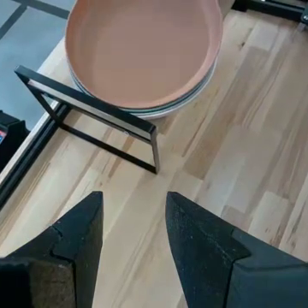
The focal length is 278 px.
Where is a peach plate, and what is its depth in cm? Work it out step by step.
Position in the image: (141, 46)
Edges: (66, 58), (216, 58)
Size in pixels = 216 - 66 = 150 px
Physical size ≈ 17.7 cm
Depth = focal length × physical size / size in pixels = 278 × 17.7 / 150 = 32.8 cm
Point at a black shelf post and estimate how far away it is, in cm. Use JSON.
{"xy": [95, 138], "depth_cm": 50.7}
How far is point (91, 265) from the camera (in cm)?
7.6
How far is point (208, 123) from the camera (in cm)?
48.5
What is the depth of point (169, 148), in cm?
47.8
